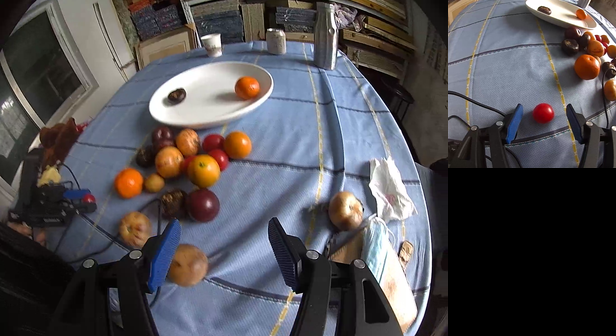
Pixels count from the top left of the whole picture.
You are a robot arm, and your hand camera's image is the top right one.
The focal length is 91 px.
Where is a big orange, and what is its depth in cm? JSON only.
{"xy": [587, 67], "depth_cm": 13.4}
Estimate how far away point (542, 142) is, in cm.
11.0
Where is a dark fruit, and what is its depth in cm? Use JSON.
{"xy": [544, 10], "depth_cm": 20.4}
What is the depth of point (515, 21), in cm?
20.4
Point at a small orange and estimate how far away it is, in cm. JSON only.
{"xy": [581, 14], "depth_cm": 24.5}
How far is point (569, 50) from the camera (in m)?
0.167
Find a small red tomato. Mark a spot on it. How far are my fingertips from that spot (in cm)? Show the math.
Where the fingertips would meet: pixel (544, 107), depth: about 13.1 cm
Small red tomato: pixel (543, 113), depth: about 10.8 cm
Ahead = object depth - fingertip depth = 10.8 - 13.1 = -2.3 cm
Right of the fingertips: about -0.1 cm
Down from the fingertips: about 0.2 cm
Distance = sqrt(ahead^2 + right^2 + down^2) = sqrt((-2.3)^2 + (-0.1)^2 + 0.2^2) = 2.3 cm
